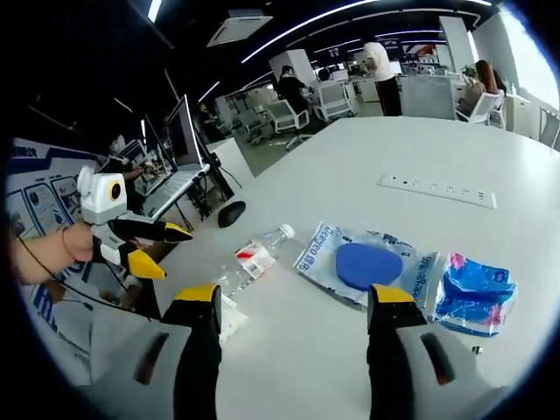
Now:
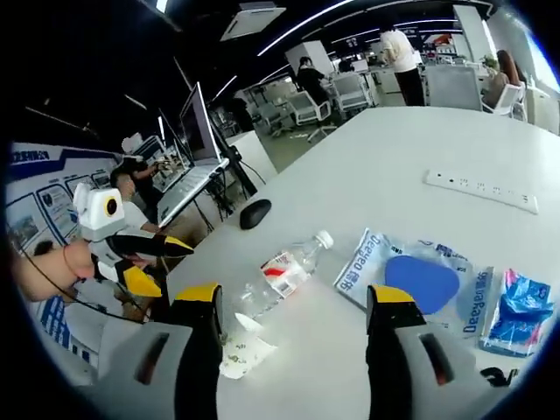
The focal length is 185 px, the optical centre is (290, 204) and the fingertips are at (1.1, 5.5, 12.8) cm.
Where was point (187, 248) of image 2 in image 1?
[185, 234]
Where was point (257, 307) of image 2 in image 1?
[232, 287]
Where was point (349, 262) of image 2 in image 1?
[306, 248]
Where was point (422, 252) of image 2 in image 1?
[369, 240]
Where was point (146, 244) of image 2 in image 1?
[147, 229]
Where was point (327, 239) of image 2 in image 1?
[289, 230]
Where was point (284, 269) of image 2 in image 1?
[253, 253]
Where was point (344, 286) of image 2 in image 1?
[302, 267]
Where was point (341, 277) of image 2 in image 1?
[300, 260]
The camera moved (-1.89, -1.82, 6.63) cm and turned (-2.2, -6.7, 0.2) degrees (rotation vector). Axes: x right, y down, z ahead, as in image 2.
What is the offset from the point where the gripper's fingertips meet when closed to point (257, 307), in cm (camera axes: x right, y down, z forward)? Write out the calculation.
Same point in image 1: (232, 287)
Lens distortion: too large to triangulate
Estimated depth ≈ 25.3 cm
Right of the camera ≈ -5.2 cm
Down from the camera ≈ 16.2 cm
From the fingertips = (right, down, depth) - fingertips = (-5.2, 16.2, 25.3) - (1.1, 5.5, 12.8) = (-6.3, 10.7, 12.5) cm
Would closing now pinch that exact spot? no
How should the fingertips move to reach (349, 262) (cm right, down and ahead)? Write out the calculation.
Same point in image 1: (306, 248)
Lens distortion: too large to triangulate
Estimated depth ≈ 23.8 cm
Right of the camera ≈ 8.1 cm
Down from the camera ≈ 8.1 cm
From the fingertips = (right, down, depth) - fingertips = (8.1, 8.1, 23.8) - (1.1, 5.5, 12.8) = (7.0, 2.6, 11.0) cm
Would closing now pinch that exact spot? no
